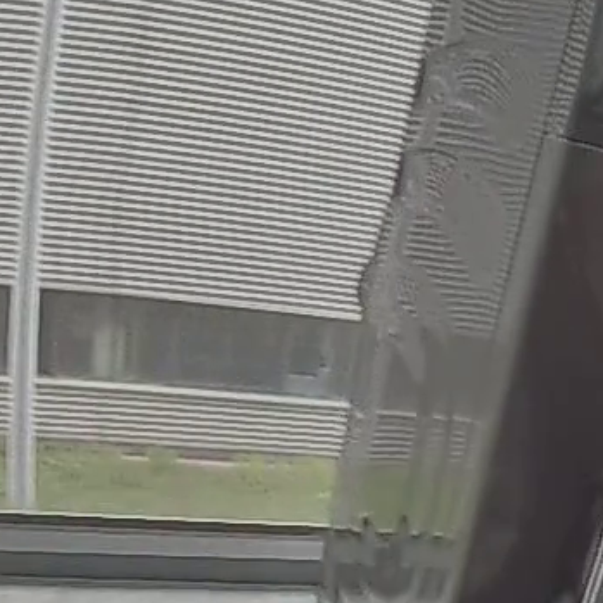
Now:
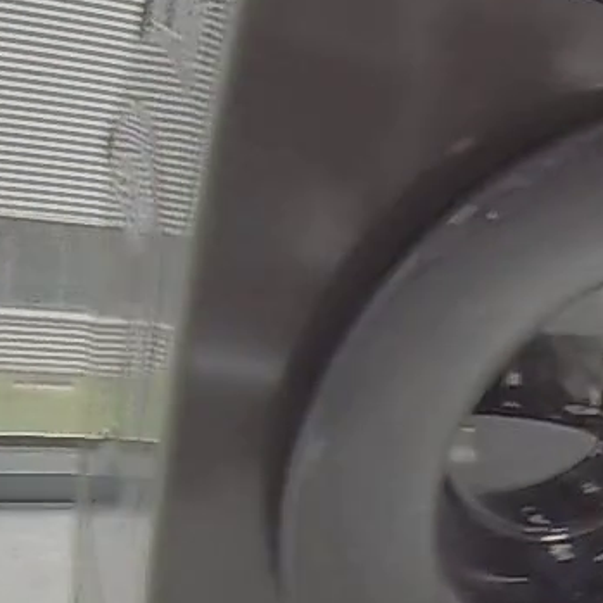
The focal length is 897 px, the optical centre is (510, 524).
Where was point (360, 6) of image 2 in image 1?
out of view
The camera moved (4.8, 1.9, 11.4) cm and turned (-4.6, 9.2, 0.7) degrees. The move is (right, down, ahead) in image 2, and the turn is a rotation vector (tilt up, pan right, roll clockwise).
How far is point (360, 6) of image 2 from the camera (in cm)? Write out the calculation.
In image 1: out of view, so can't triangulate
Depth by eye ≈ 33.5 cm
